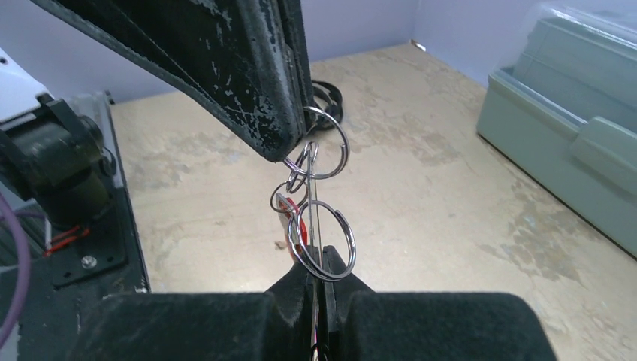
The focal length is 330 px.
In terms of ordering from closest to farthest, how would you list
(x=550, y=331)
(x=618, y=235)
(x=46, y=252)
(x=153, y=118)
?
(x=550, y=331) < (x=46, y=252) < (x=618, y=235) < (x=153, y=118)

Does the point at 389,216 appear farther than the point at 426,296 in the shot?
Yes

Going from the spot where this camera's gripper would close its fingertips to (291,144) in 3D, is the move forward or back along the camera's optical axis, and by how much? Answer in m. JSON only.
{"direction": "back", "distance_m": 0.065}

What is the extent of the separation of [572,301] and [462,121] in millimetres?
347

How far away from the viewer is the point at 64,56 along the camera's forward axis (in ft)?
1.779

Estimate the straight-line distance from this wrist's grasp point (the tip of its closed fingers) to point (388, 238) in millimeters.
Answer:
278

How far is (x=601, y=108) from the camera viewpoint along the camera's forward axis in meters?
0.397

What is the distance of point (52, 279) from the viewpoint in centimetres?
33.7

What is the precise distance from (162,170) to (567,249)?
1.832 ft

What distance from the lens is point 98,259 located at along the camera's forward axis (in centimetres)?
35.5

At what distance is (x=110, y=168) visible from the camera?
1.455 feet

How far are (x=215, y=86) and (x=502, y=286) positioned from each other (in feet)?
1.301

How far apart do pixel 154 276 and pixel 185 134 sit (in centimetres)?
25.6

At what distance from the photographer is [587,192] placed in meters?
0.424

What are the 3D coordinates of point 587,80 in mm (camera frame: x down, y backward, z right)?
(-129, -403, 329)

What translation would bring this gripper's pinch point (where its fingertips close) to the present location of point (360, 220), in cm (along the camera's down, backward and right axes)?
(1.1, -27.9, 4.9)

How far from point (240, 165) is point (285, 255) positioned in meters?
0.173

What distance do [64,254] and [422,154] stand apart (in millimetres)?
496

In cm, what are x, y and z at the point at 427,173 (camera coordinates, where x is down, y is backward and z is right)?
(-1.7, -49.8, 15.7)

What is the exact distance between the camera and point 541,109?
0.441 meters

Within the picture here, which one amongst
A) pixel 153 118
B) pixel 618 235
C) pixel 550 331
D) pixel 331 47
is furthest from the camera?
pixel 331 47

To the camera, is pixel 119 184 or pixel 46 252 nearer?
pixel 46 252

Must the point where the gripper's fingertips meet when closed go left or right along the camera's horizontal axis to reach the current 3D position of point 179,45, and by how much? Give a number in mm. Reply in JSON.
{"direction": "left", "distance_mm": 33}

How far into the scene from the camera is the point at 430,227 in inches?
16.75

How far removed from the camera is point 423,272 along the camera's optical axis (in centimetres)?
37.8

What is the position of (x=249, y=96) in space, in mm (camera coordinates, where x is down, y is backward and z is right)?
(-21, -78, -18)

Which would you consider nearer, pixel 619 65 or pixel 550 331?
pixel 550 331
